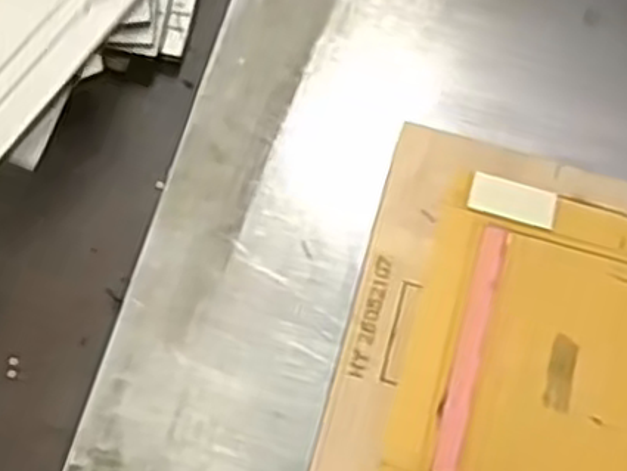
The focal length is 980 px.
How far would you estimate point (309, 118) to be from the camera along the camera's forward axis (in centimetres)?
43.5

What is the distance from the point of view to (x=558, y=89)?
0.45 metres

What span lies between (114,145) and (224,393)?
136 mm

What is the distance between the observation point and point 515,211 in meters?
0.40

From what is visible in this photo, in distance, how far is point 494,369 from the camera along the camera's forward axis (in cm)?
37.4

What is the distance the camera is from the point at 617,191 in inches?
16.19

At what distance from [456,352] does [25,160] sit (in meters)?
0.19

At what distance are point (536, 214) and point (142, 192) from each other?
0.577ft

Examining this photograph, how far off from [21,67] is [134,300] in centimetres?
10.4

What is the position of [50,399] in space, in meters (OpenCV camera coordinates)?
(-0.110, 0.068, 0.418)

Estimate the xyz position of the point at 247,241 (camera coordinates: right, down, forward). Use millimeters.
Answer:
(-28, 2, 414)

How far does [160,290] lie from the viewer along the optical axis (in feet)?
1.33

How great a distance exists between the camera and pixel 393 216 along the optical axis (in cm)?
40.4

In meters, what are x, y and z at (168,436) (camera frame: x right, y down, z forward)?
(-0.056, 0.077, 0.387)

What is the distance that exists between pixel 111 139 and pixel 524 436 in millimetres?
230

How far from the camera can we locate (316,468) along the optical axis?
0.37m

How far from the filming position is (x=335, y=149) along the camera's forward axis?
431 millimetres
